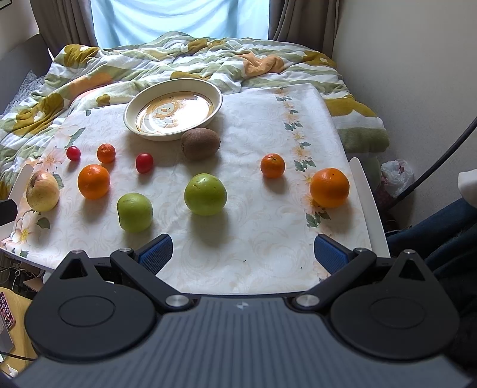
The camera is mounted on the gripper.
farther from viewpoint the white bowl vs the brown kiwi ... the white bowl
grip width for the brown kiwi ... 6 cm
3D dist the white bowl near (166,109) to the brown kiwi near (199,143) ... 16 cm
